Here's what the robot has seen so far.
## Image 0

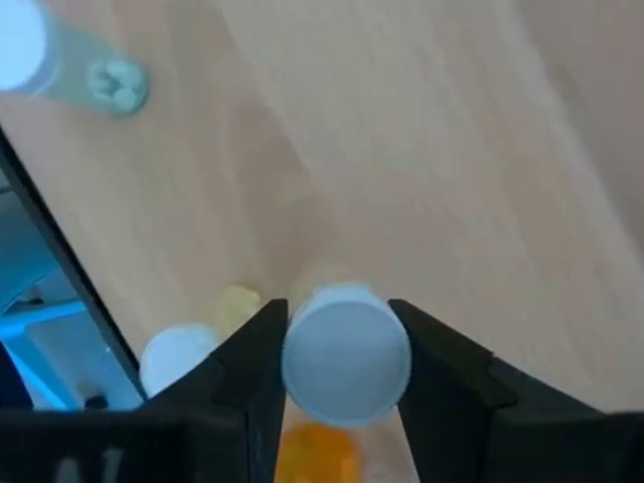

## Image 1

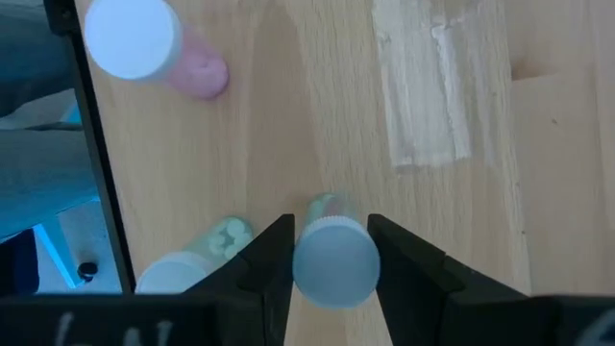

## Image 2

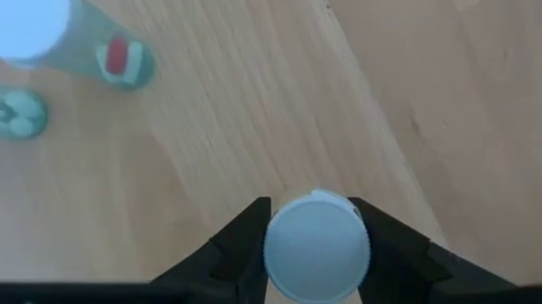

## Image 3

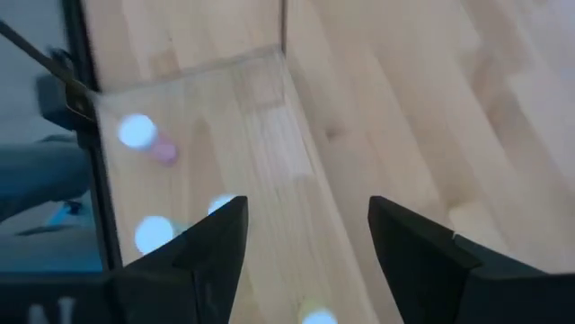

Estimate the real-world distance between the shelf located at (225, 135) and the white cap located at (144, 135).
roughly 8.1 cm
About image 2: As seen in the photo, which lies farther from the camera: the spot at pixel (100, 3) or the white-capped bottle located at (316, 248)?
The spot at pixel (100, 3) is further away.
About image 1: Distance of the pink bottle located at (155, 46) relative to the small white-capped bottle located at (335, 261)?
Best guess: 7.7 cm.
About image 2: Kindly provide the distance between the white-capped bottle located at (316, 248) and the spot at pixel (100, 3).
~13.9 cm
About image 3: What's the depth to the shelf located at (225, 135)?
I'd estimate 28.4 cm.
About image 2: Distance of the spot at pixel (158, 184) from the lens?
Approximately 15.1 cm.
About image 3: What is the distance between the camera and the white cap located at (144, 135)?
Close to 21.9 cm.
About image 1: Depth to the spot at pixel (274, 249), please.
Its depth is about 7.6 cm.
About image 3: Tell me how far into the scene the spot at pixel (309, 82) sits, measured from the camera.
Depth: 34.7 cm.
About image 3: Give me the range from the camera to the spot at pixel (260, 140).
I'd estimate 28.3 cm.
